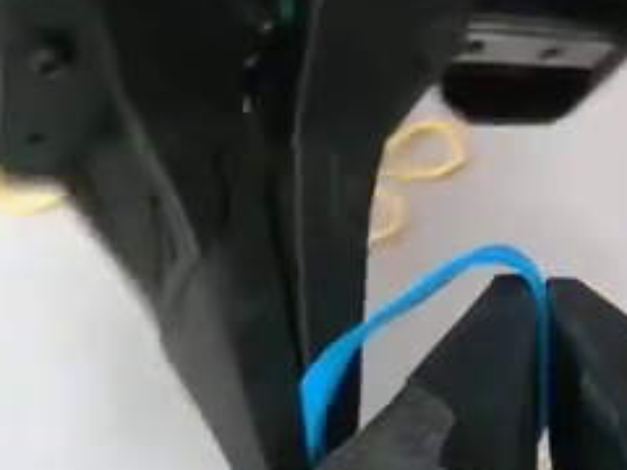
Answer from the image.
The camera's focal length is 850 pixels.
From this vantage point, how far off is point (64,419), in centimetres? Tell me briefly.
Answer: Measured from the camera, point (64,419) is 30.8 cm away.
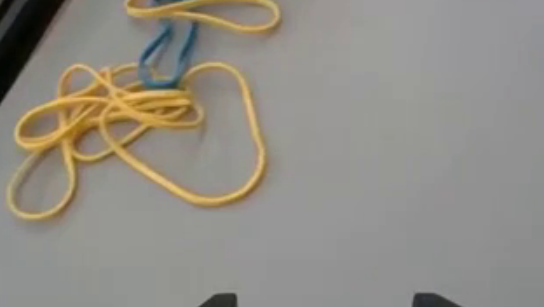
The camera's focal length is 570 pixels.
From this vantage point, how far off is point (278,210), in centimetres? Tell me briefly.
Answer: Measured from the camera, point (278,210) is 21.9 cm away.
